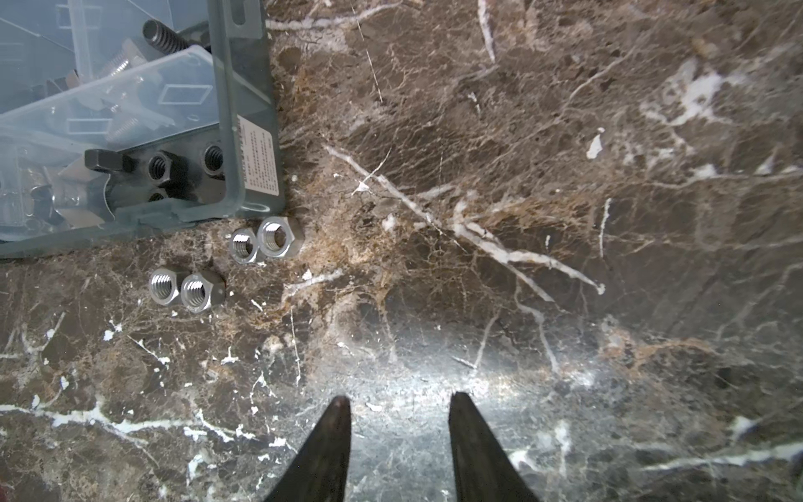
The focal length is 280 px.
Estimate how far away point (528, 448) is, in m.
0.153
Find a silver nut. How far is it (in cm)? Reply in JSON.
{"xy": [280, 234], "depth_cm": 18.2}
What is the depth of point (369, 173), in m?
0.169
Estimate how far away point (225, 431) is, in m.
0.196
